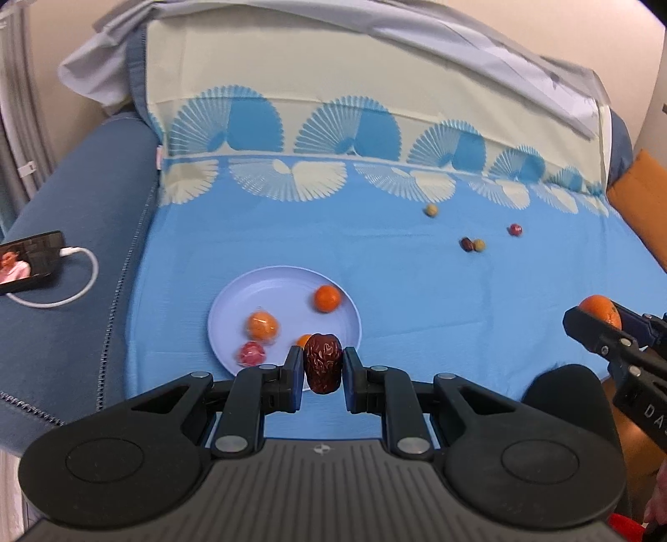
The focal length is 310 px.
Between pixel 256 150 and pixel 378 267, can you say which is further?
pixel 256 150

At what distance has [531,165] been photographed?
33.65 inches

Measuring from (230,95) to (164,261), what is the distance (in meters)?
0.397

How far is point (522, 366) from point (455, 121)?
26.11 inches

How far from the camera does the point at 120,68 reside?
1.550 feet

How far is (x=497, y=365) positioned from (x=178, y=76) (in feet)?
2.744

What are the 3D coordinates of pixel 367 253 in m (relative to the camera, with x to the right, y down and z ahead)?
(0.076, -0.044, 0.555)

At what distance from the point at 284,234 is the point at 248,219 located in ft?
0.271

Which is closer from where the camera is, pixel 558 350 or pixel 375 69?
pixel 558 350

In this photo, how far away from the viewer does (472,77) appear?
2.144ft

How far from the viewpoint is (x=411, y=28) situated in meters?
0.545

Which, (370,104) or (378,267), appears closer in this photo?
(378,267)

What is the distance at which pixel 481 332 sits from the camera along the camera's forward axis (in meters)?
0.455

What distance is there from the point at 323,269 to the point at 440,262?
22.7 centimetres

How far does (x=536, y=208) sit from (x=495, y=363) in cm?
62.9

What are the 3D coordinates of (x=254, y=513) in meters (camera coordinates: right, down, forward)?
(-0.012, 0.040, 0.040)

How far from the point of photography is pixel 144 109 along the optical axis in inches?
21.32

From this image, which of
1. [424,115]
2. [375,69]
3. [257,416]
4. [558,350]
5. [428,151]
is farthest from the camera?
[428,151]

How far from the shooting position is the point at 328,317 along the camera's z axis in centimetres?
44.2

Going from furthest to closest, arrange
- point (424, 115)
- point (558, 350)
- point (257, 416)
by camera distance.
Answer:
1. point (424, 115)
2. point (558, 350)
3. point (257, 416)

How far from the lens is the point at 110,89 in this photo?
1.640 ft

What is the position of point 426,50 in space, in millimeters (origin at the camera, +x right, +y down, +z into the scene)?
(253, -571, 594)

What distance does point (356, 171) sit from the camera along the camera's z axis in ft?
2.402
